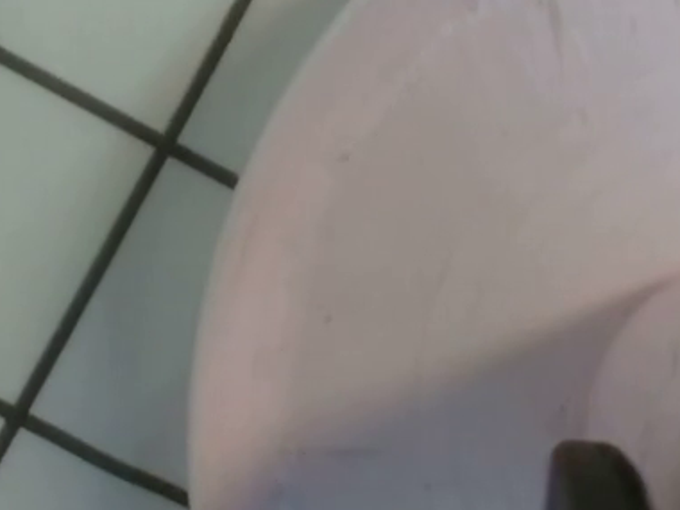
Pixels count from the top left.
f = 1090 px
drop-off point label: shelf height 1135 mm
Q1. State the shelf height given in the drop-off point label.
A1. 1135 mm

Q2. What depth does the camera see the spot at pixel (x=76, y=396) at in inches?
A2. 8.2

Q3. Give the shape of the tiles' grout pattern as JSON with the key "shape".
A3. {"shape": "grid"}

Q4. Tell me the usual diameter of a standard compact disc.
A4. A standard compact disc is 120 millimetres across.

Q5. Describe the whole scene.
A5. A large, pale pinkish object with a curved edge fills most of the view, with a shadow across its lower part. White tiles with dark grout lines show on the left. A dark, blurry shape pokes in at the bottom right, probably part of the gripper.

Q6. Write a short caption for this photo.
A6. A pale, round-edged object rests on white tiles with dark grout lines.

Q7. Tell me how far into the scene the spot at pixel (x=500, y=357) sits, measured from the camera. Use inches.
A7. 7.8

